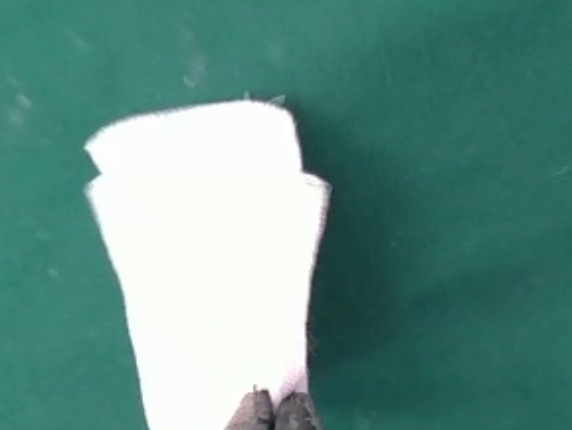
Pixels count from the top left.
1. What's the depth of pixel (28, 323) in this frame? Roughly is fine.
I'd estimate 20cm.
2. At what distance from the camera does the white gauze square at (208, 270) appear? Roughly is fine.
Approximately 14cm.
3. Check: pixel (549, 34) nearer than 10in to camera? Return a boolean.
true
